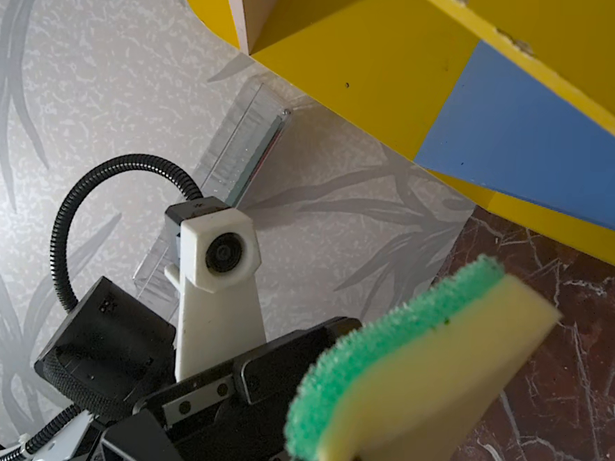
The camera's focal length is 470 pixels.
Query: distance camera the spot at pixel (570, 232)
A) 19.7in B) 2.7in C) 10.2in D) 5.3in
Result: A
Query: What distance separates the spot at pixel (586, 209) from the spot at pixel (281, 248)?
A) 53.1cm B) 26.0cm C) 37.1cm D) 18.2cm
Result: A
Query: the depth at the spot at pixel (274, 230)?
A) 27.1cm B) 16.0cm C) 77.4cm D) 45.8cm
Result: C
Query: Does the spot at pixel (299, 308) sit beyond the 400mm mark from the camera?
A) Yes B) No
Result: A
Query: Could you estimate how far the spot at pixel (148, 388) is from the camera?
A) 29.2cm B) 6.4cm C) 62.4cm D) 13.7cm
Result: A
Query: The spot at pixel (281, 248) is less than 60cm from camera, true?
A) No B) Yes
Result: A
